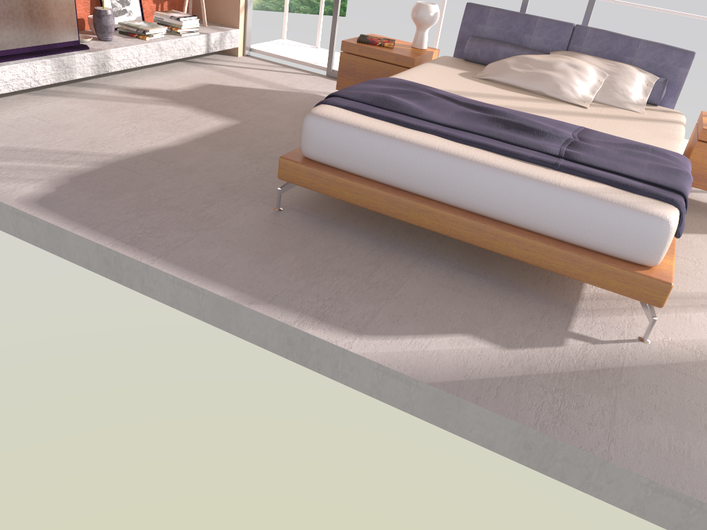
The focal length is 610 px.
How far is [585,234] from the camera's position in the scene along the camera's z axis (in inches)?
106

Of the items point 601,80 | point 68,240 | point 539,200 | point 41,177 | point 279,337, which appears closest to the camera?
point 279,337

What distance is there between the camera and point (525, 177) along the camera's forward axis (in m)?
2.74

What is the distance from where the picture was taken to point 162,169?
11.9 feet

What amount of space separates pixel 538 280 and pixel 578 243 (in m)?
0.39

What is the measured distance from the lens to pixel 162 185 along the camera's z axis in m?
3.43

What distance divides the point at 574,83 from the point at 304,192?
6.47ft

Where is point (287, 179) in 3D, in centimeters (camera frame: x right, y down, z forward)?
(-35, -45, 324)

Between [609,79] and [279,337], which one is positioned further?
[609,79]

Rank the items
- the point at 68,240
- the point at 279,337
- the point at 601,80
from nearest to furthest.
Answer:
the point at 279,337
the point at 68,240
the point at 601,80

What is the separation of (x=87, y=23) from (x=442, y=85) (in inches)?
126

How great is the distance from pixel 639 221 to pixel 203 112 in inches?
127

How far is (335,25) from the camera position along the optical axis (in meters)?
5.78

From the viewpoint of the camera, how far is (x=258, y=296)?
2623 mm

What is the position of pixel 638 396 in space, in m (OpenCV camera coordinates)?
(1.11, 0.51, 2.39)

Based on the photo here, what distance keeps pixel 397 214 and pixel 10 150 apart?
2.30 meters

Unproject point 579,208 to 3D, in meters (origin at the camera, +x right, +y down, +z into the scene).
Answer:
(0.98, -0.24, 2.66)

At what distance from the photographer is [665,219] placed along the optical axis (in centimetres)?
256

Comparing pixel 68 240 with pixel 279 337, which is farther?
pixel 68 240

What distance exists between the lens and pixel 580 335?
2703mm

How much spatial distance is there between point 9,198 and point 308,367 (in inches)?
70.7

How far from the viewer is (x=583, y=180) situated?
2761 millimetres
